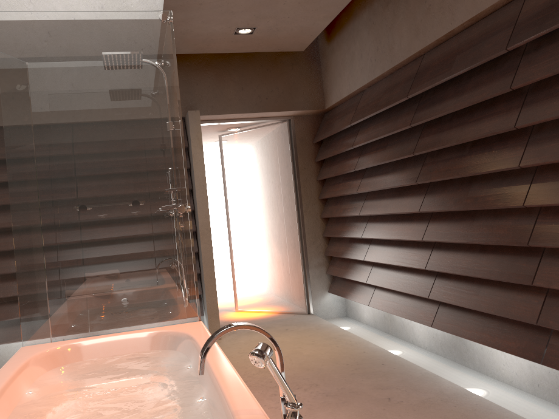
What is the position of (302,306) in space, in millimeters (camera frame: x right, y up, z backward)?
(229, -978, -5459)

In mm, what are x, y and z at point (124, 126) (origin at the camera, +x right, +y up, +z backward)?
(-822, 444, -2842)

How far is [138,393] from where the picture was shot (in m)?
2.01

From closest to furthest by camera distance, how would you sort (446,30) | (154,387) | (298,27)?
(154,387) < (446,30) < (298,27)

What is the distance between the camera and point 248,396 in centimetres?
161

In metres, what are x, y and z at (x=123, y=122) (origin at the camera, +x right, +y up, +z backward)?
(-0.83, 0.46, -2.84)

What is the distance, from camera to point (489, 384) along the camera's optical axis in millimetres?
3169

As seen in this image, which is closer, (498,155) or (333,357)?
(498,155)

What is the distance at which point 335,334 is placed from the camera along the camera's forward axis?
4.44 meters

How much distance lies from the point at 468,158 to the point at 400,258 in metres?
1.08

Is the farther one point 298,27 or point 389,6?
point 298,27

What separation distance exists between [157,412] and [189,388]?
0.23m

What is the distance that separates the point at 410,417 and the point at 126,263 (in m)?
1.61

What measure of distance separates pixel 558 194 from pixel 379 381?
1468mm

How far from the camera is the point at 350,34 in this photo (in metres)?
4.50

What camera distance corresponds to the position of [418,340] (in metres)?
4.11

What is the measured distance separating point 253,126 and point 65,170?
3205 mm

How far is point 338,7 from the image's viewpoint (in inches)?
155

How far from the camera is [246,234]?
582 cm

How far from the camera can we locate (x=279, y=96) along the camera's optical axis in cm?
513

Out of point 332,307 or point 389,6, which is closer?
point 389,6

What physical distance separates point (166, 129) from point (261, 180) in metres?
2.81

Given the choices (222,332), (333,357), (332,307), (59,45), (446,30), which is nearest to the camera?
(222,332)
